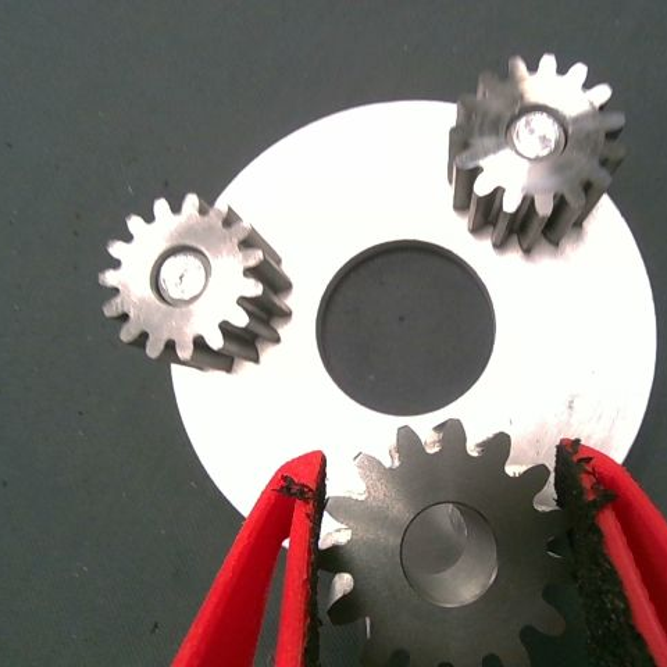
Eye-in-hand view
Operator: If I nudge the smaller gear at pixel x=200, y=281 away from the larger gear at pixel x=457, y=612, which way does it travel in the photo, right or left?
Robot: left
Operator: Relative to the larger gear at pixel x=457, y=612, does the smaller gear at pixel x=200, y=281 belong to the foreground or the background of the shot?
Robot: the background
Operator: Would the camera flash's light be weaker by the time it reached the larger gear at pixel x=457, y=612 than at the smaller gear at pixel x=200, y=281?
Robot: no
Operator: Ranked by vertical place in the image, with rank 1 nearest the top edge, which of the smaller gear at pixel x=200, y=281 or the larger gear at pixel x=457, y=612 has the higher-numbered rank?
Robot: the larger gear
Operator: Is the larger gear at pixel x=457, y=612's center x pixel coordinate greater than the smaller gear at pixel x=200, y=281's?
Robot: yes
